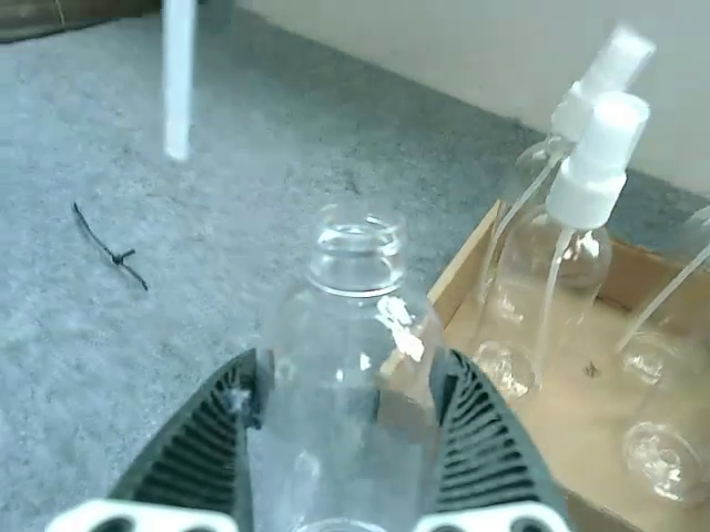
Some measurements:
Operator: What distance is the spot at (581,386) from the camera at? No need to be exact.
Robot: 10 in.
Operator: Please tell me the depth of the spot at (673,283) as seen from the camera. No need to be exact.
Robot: 9 in.
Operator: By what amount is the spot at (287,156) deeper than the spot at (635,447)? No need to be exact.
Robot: 7 in.
